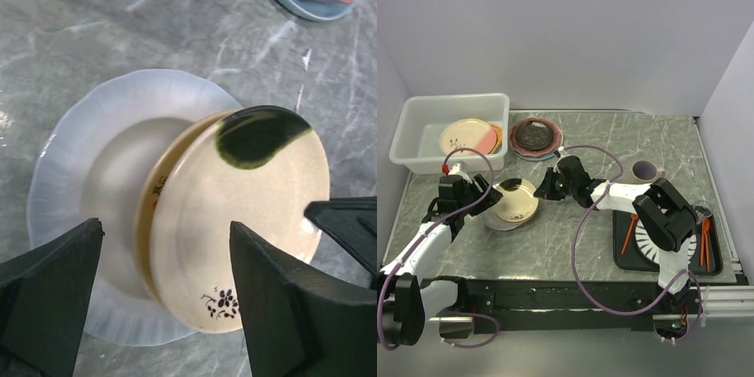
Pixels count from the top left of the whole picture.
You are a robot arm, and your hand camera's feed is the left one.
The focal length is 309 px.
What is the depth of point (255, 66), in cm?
27.9
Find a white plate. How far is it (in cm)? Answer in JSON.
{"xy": [80, 173], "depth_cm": 20.6}
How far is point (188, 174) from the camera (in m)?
0.175
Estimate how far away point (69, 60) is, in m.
0.195
